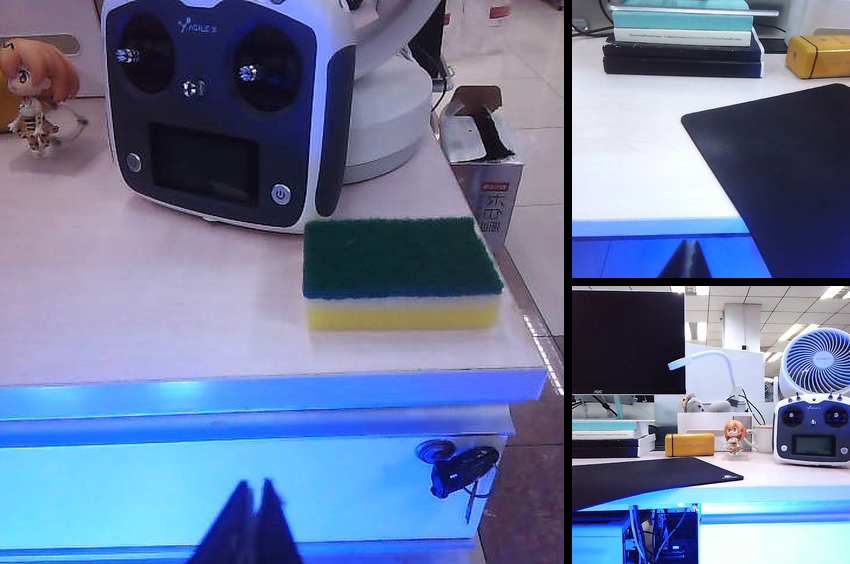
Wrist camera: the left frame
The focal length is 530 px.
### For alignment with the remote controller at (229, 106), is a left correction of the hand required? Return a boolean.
True

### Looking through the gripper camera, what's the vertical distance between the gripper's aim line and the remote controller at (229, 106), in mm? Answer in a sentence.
In the tool frame, the up-or-down offset from the tool line to the remote controller at (229, 106) is 1 millimeter up.

